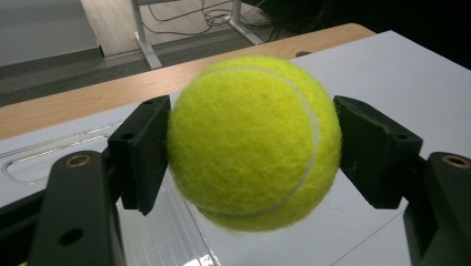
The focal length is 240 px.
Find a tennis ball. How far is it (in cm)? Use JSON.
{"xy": [253, 135], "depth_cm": 7.9}
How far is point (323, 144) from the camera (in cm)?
8.4
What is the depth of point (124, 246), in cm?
21.8
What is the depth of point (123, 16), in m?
2.052
